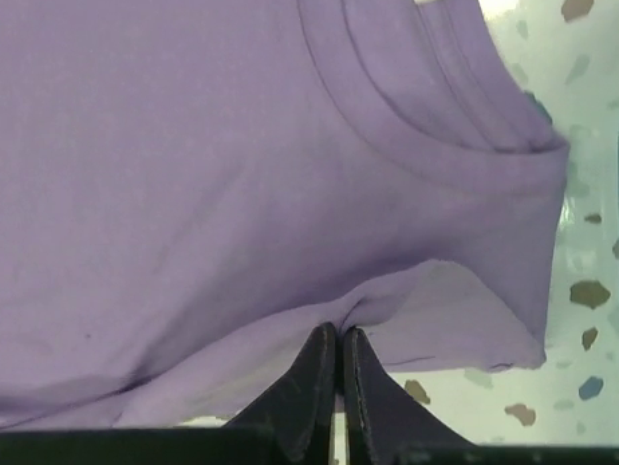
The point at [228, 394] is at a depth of 295 mm.
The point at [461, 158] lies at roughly 261 mm from the camera.
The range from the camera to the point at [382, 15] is 251 mm.
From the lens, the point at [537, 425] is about 292 mm away.
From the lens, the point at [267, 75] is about 265 mm away.
